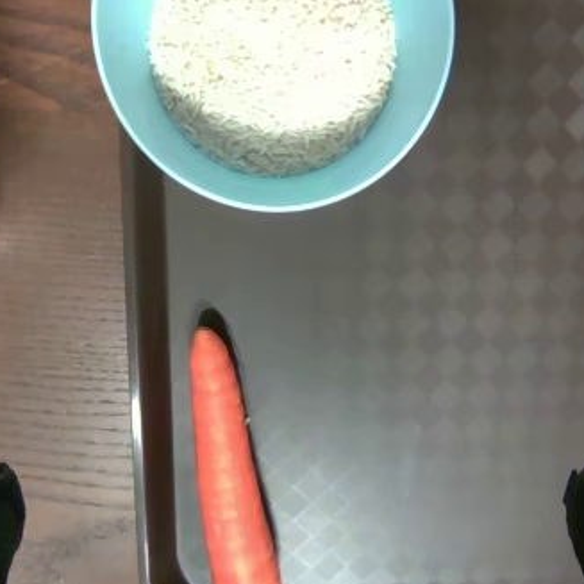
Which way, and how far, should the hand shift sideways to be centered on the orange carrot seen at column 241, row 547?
left 24 millimeters
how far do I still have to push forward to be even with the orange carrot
105 millimeters
